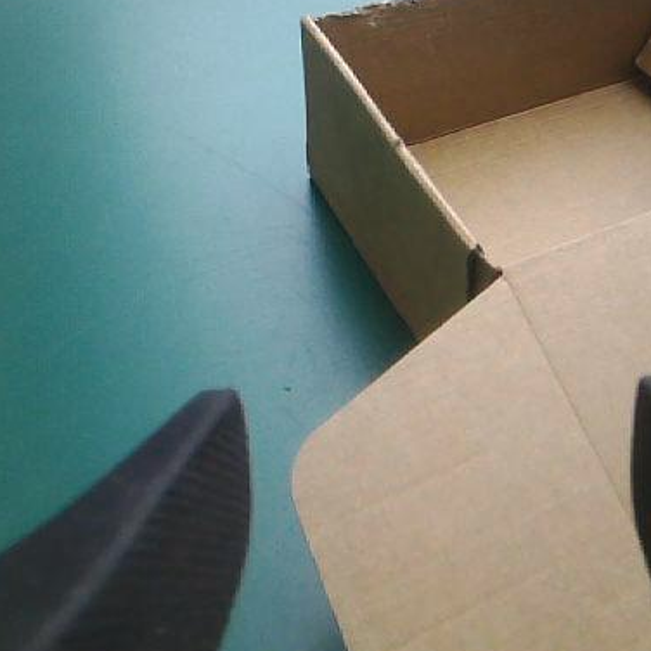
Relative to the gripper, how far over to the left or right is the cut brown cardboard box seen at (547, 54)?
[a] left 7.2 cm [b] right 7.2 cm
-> b
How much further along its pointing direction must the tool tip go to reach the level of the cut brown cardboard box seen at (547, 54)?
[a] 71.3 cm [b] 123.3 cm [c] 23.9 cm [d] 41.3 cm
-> d
